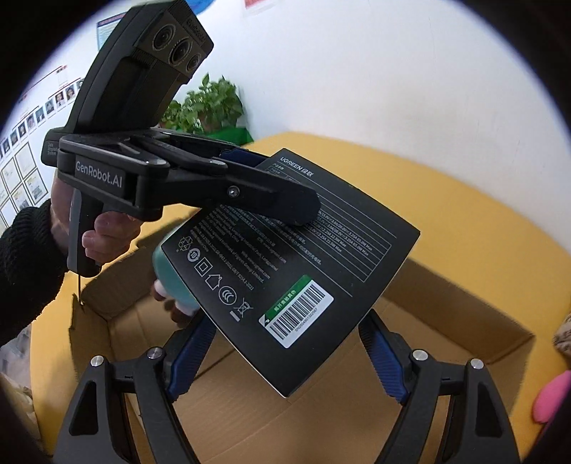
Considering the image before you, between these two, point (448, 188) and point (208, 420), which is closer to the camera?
point (208, 420)

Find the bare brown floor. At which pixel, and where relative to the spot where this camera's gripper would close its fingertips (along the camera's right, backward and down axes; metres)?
(286,421), offset (-0.002, -0.024, 0.121)

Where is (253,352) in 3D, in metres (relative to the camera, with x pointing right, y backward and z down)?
(-0.014, -0.082, 0.043)

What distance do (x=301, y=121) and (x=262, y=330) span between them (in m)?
0.901

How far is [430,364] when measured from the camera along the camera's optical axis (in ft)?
0.206

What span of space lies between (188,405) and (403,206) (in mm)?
463

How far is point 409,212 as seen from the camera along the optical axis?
1.202ft

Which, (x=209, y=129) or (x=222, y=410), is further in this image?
(x=209, y=129)

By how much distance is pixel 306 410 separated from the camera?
16.0cm

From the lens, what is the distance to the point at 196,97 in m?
0.900

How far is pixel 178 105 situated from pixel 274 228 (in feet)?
4.274

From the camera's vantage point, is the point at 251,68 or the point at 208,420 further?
the point at 251,68

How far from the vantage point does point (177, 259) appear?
103mm

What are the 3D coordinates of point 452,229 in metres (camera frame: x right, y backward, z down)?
(0.306, -0.321, -0.034)

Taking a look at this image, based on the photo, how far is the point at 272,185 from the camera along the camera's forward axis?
0.293 ft

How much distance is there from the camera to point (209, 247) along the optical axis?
105mm

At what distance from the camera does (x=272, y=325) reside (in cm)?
8.6

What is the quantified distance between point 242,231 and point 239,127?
1214 millimetres
